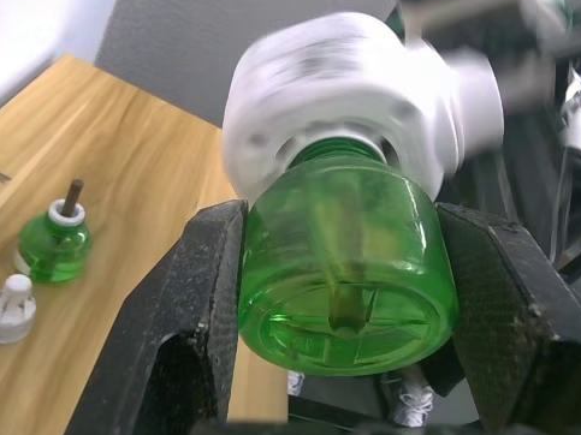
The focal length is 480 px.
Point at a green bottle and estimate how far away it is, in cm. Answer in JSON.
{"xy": [344, 270], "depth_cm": 7.6}
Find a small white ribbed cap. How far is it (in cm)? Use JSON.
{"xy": [6, 307], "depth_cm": 20.3}
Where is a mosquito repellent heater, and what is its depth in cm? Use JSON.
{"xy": [349, 103], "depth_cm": 11.2}
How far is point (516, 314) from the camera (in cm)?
6.5
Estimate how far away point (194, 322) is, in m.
0.061
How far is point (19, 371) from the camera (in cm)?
20.9
